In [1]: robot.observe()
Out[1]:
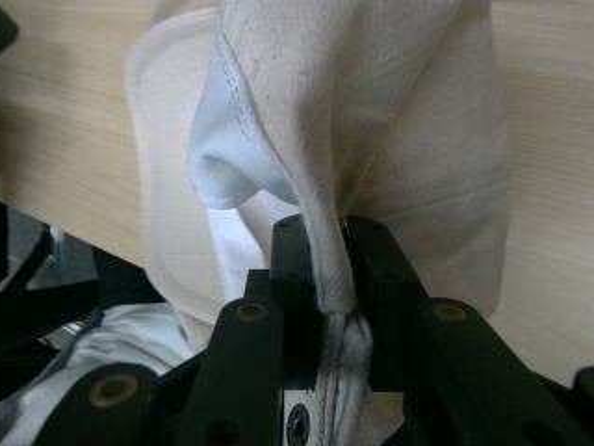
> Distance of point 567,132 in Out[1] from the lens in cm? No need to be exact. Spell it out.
eighteen centimetres
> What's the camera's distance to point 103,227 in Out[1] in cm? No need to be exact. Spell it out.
thirty-four centimetres
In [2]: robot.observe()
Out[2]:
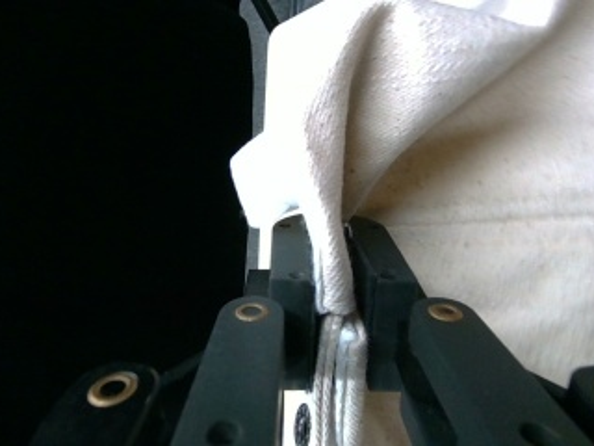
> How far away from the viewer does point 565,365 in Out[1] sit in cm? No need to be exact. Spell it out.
twenty-one centimetres
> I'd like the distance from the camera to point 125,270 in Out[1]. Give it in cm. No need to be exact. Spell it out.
forty-four centimetres
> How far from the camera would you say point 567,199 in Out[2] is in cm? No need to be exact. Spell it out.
fifteen centimetres
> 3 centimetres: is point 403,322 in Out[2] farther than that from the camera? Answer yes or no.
yes
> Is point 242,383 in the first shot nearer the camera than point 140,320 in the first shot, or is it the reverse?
point 242,383 in the first shot
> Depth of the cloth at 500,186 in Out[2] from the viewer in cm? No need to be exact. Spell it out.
fifteen centimetres
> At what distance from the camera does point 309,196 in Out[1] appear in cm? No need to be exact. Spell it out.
eight centimetres
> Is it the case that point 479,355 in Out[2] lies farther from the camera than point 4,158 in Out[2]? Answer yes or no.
no
